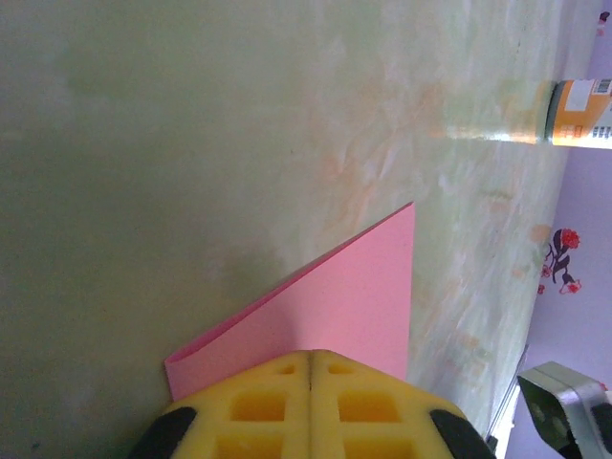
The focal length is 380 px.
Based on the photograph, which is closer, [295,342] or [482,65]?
[295,342]

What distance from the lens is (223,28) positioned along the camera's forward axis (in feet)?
0.197

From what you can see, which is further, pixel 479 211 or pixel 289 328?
pixel 479 211

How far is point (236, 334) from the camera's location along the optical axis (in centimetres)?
7.7

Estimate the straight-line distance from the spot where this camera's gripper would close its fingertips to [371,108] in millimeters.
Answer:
64

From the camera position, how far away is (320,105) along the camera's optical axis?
0.083 metres

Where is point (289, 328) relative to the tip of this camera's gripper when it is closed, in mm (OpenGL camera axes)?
(-5, 6, 5)

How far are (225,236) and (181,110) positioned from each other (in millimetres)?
23

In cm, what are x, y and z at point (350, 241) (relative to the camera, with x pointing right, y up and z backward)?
(1.2, -0.3, -10.5)

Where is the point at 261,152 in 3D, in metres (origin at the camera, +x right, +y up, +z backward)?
(-0.009, 0.015, -0.072)

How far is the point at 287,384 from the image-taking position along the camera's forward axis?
0.238 feet

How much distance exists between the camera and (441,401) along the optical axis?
67 mm

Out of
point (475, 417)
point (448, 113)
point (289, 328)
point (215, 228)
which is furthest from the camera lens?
point (475, 417)

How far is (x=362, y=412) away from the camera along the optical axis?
7.2 centimetres

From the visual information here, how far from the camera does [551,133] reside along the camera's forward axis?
31.0 centimetres

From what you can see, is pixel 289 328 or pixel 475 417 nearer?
pixel 289 328

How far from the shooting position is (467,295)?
22.2 centimetres

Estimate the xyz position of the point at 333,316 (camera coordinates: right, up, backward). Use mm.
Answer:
(8, -25, -106)

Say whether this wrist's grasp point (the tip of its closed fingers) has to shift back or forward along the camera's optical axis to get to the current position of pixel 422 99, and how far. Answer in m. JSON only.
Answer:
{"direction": "forward", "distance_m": 0.026}

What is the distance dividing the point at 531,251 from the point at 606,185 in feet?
0.707

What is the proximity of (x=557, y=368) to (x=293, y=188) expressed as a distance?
213 millimetres

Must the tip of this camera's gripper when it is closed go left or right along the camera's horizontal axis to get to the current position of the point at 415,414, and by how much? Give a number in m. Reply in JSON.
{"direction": "right", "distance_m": 0.017}

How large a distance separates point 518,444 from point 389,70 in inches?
32.15

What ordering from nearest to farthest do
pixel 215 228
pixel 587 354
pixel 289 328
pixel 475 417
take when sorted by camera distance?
pixel 215 228 < pixel 289 328 < pixel 475 417 < pixel 587 354

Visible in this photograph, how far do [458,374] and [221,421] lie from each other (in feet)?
0.763

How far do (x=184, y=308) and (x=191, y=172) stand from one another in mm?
24

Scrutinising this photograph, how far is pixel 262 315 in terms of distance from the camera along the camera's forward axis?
3.21 inches
